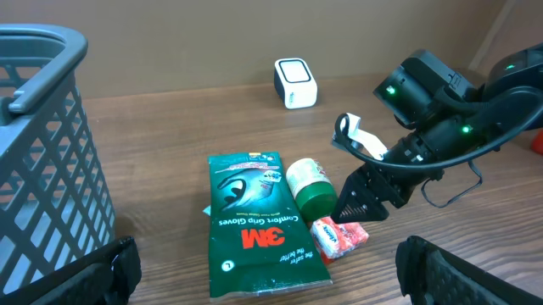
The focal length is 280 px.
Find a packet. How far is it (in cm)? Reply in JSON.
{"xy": [265, 258], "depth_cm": 33.8}
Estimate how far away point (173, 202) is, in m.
0.464
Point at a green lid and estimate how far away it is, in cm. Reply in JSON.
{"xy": [317, 197], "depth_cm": 41.8}
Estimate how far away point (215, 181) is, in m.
0.461
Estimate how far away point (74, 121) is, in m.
0.272
